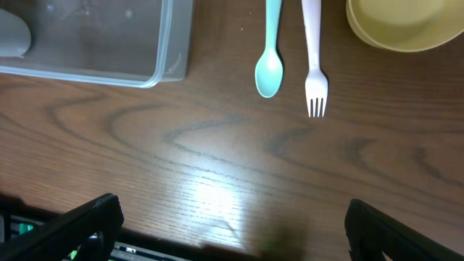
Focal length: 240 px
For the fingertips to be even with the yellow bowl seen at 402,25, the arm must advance 21 centimeters.
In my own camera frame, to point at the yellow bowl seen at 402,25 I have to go up.
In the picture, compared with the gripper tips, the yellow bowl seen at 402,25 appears higher.
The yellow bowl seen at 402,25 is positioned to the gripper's right.
